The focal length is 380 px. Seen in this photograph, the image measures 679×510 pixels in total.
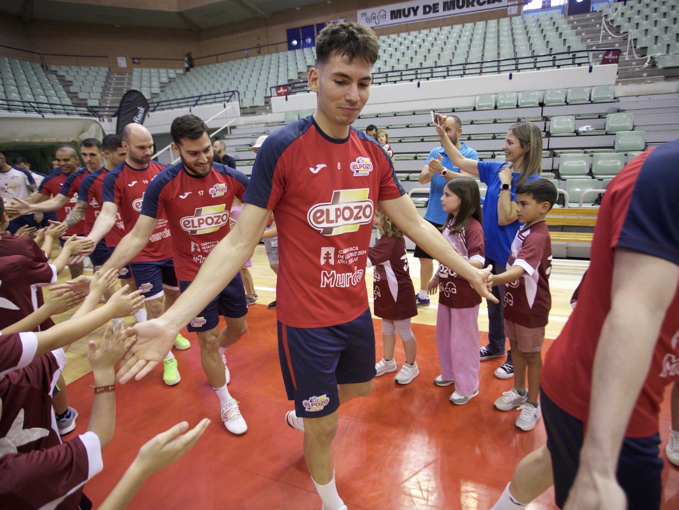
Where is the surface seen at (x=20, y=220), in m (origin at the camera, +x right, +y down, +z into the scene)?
(-5.45, -0.59, 6.62)

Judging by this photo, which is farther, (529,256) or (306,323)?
(529,256)

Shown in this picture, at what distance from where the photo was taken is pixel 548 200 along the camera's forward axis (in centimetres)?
220

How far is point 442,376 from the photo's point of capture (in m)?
2.91

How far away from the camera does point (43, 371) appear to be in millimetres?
1575

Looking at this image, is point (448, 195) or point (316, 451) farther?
point (448, 195)

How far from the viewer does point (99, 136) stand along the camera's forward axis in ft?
42.7

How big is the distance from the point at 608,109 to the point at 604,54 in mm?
2348

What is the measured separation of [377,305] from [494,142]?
26.2 feet

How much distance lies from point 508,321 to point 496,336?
91 centimetres

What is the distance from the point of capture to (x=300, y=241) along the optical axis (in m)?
1.59

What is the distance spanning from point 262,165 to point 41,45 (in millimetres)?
22539

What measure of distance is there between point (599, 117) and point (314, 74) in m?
10.1

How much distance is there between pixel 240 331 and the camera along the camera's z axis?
2.91 metres

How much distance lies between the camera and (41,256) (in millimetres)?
2486

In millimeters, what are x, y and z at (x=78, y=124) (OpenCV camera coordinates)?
(-8402, -4194, 12382)

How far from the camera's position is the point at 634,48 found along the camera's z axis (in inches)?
464

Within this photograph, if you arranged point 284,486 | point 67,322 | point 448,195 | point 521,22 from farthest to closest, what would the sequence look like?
point 521,22, point 448,195, point 284,486, point 67,322

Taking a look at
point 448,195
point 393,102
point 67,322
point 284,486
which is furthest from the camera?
point 393,102

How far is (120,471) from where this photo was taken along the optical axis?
234 centimetres

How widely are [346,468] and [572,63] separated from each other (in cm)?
1190

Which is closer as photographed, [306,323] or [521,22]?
[306,323]

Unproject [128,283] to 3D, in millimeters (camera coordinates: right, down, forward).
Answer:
(-2220, 303, 4040)
